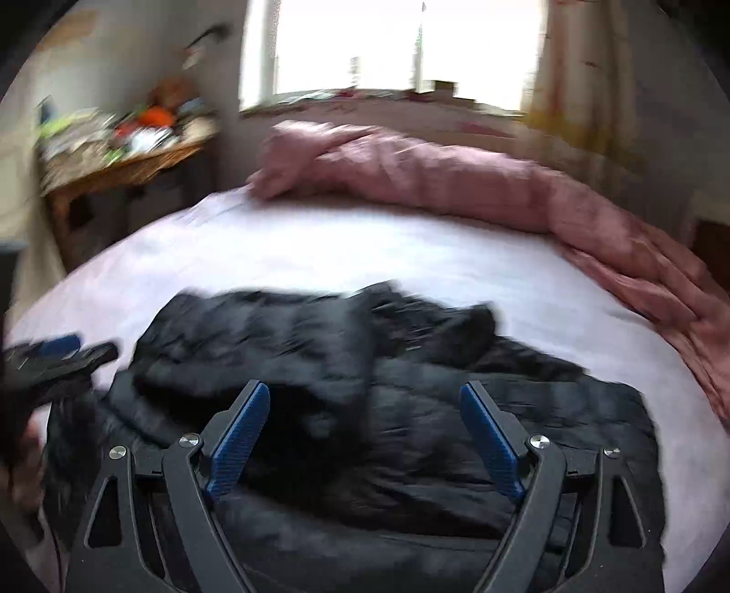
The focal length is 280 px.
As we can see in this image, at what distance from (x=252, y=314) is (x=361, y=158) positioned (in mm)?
612

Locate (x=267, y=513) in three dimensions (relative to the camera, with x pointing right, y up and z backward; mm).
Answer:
(-59, -124, -131)

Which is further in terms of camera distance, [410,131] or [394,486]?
[410,131]

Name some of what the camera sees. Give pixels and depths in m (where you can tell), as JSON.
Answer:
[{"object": "window", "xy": [388, 50]}, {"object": "rolled pink quilt", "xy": [434, 183], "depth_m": 0.697}]

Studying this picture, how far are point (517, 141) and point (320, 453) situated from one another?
108.4cm

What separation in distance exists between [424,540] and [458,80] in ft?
4.501

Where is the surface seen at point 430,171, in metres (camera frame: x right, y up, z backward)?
(0.178, 0.373, -0.691)

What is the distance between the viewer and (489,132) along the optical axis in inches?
32.24

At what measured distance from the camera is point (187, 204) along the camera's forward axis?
126.5 cm

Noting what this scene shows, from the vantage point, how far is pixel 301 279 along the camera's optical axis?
0.422m

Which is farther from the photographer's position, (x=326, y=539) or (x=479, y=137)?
(x=479, y=137)

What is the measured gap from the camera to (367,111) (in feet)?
2.986

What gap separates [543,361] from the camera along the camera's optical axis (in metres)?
0.267

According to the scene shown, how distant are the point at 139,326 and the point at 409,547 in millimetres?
405

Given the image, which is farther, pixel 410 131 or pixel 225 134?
pixel 225 134

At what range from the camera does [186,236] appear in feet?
1.815

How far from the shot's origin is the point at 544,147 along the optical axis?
2.282ft

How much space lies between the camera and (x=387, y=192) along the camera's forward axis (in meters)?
0.731
